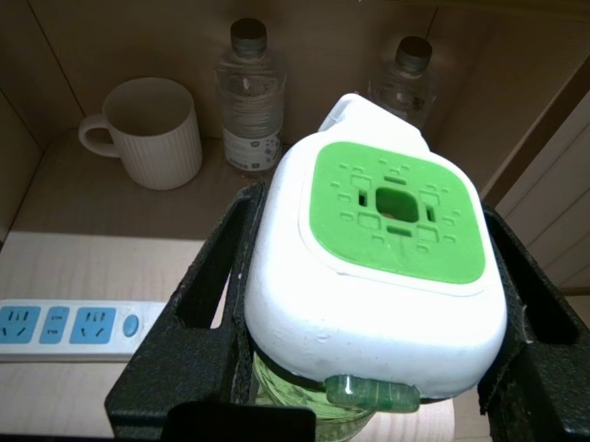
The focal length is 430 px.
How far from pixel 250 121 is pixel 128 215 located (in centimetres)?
19.1

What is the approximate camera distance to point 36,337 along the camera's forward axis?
1.313 ft

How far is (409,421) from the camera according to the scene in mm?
385

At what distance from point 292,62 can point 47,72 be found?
0.258 meters

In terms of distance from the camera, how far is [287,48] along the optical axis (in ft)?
1.421

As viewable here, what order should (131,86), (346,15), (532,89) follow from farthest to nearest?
1. (131,86)
2. (346,15)
3. (532,89)

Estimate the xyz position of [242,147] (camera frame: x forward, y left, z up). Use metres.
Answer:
(0.475, 0.057, 0.080)

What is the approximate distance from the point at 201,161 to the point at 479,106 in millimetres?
326

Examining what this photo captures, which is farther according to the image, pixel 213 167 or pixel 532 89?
pixel 213 167

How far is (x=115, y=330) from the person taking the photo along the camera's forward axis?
16.06 inches

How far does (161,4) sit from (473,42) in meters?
0.296

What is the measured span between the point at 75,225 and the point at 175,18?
0.253 metres

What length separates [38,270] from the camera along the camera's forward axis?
0.465 m

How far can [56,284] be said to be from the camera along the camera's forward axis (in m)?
0.460

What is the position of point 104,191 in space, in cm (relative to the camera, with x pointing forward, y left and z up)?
(52.7, 22.6, 3.5)

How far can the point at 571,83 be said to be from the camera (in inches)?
10.68

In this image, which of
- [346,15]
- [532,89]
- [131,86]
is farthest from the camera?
[131,86]

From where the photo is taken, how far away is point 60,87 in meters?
0.485

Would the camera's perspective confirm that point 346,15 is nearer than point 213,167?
Yes

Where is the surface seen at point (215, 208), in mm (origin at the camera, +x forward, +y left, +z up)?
(517, 93, 15)

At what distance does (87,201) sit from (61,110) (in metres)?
0.110

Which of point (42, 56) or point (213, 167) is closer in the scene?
point (42, 56)

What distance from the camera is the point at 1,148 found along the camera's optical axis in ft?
1.522
